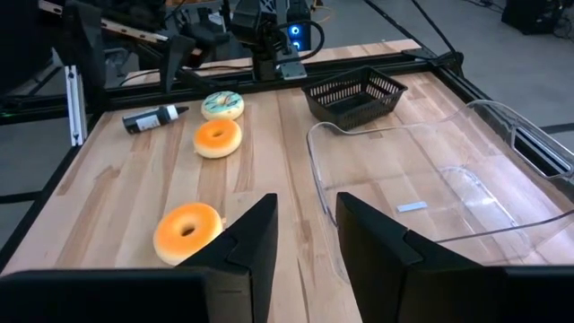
**If the iced doughnut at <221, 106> were put where the frosted donut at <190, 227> is and the frosted donut where the iced doughnut is, would the frosted donut be moving toward the camera?**
no

**Once the photo is flipped top to bottom, which side of the frame holds the frosted donut, left or right?**
left

**In which direction, left or right, would the bottle at <156, 117> travel across the frame if it were taken away from the middle?**
left

**Using screen coordinates where y increases downward, is the dy needed to move a cursor from the frosted donut to the iced doughnut positive or negative?**
negative

